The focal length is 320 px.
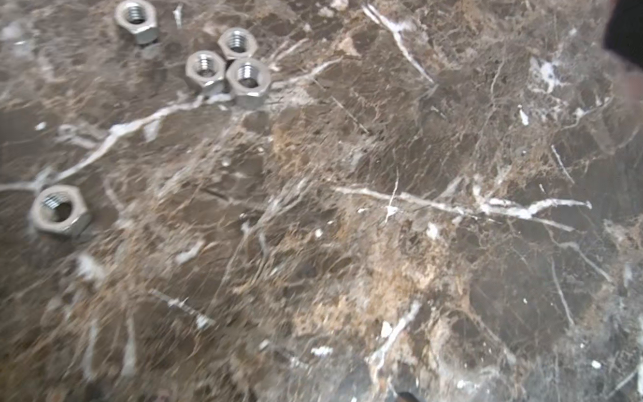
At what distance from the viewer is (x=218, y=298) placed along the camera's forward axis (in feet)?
0.498

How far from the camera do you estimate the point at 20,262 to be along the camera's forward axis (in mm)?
132

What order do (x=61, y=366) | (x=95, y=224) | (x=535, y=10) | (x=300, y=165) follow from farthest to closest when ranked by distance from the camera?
(x=535, y=10), (x=300, y=165), (x=95, y=224), (x=61, y=366)

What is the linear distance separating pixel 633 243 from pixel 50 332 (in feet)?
1.111

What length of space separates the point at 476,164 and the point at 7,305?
264 mm

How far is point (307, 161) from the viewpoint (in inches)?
7.54

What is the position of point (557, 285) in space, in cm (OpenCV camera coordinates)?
(13.8, 4.8, 20.9)

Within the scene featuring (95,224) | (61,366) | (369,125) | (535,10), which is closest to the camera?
(61,366)

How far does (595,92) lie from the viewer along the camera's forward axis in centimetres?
27.7

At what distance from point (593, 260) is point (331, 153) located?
0.175 meters

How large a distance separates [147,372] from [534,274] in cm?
21.8

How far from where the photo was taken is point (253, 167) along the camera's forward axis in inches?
7.13

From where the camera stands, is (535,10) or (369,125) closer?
(369,125)

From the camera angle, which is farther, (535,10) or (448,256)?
(535,10)

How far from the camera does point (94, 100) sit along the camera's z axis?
0.168 meters

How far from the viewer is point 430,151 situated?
21.8 centimetres

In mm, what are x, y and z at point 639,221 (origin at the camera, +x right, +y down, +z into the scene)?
(208, 14, 244)

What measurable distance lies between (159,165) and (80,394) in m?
0.107

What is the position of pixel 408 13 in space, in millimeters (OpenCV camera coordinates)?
(61, -125, 255)

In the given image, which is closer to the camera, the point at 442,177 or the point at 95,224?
the point at 95,224

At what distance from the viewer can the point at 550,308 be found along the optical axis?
0.664ft

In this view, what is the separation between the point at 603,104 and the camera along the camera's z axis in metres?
0.275

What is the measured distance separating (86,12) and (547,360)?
1.060 ft
